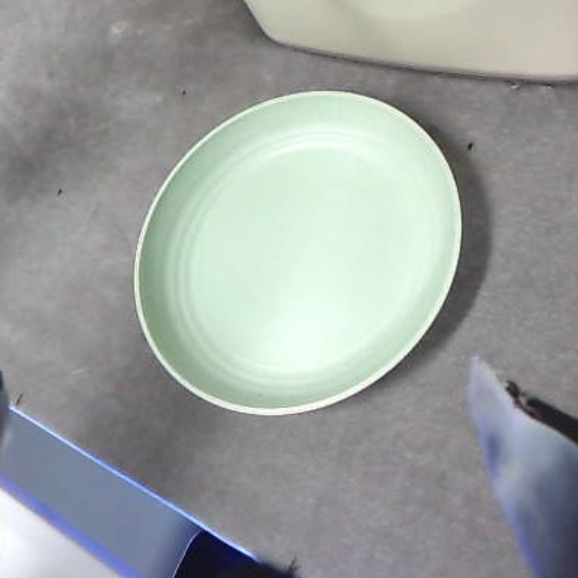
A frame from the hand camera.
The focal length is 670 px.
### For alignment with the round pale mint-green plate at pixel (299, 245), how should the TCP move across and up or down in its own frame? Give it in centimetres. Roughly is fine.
3 centimetres to the right / 6 centimetres down

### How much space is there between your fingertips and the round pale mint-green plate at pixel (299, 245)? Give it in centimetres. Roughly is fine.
about 27 centimetres

